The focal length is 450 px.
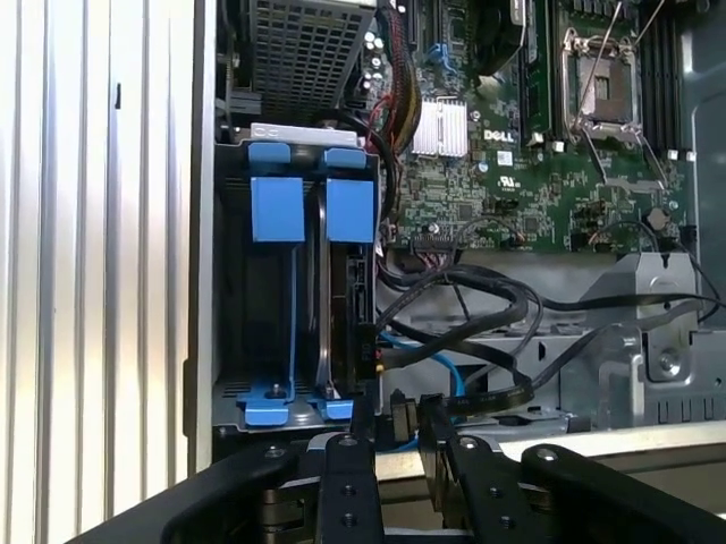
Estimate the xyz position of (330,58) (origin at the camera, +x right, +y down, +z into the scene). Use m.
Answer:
(-0.016, -0.110, 0.224)

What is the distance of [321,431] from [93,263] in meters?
0.225

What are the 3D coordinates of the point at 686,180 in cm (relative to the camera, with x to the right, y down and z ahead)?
(29.3, -8.8, 40.1)

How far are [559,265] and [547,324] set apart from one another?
5.4 centimetres

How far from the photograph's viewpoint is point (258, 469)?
96mm

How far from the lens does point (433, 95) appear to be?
34.6cm

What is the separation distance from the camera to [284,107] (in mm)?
281

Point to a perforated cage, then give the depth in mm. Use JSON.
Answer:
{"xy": [302, 51], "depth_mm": 220}

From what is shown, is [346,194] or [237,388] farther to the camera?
[237,388]

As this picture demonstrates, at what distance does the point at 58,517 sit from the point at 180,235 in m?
0.204

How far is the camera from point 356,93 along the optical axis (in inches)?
12.98

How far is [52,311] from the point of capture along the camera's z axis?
301mm

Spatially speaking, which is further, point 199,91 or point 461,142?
point 461,142

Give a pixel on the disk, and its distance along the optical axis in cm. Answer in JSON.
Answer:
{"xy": [349, 298], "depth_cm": 19.0}

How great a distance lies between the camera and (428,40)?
13.67 inches

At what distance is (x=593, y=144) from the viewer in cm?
37.9

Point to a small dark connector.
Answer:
[399, 408]

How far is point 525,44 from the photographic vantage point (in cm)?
35.7

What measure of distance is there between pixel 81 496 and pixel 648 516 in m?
0.340
